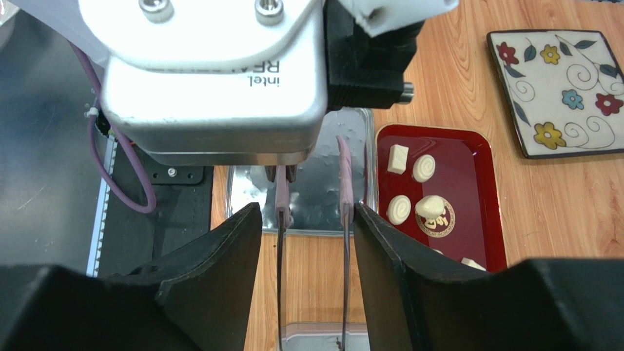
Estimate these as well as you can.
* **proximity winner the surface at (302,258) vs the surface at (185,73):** the surface at (185,73)
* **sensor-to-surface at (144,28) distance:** 6 centimetres
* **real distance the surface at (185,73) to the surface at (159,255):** 35 centimetres
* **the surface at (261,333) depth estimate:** 35 centimetres
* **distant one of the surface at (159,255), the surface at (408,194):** the surface at (408,194)
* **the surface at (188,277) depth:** 6 centimetres
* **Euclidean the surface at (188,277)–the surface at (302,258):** 32 centimetres
